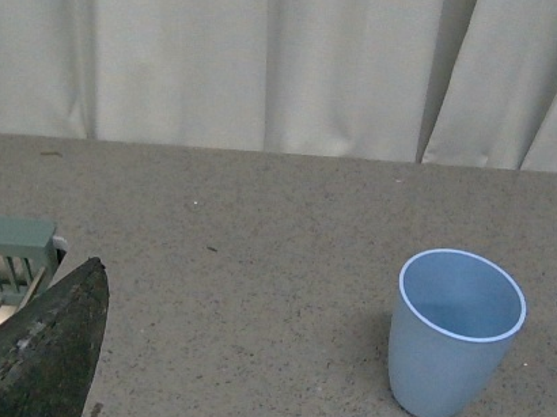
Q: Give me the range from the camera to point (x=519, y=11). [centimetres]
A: 54.4 cm
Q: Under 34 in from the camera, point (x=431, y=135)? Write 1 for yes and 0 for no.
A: 1
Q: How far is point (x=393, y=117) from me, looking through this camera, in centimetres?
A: 62.5 cm
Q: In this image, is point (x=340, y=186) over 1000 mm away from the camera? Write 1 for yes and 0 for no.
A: 0
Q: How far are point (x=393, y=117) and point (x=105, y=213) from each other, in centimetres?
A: 33.6 cm
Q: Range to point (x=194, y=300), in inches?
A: 18.1 in
